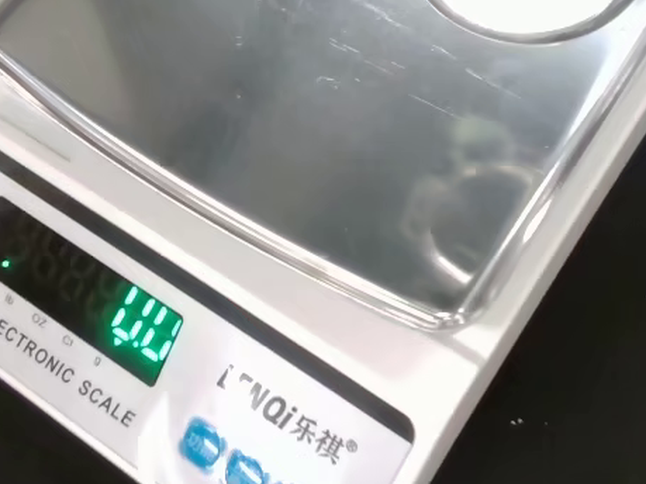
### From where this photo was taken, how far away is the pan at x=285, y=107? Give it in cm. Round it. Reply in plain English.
The distance from the camera to the pan at x=285, y=107 is 25 centimetres.

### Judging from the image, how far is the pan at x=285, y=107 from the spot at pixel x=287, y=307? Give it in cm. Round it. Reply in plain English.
Measured point to point, the pan at x=285, y=107 and the spot at pixel x=287, y=307 are 6 centimetres apart.

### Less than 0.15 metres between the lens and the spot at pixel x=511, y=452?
No

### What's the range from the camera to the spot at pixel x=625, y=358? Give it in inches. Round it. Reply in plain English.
The z-distance from the camera to the spot at pixel x=625, y=358 is 11 inches.

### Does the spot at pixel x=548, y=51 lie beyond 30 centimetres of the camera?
No

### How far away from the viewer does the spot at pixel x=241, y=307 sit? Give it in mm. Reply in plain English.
The camera sees the spot at pixel x=241, y=307 at a depth of 249 millimetres.

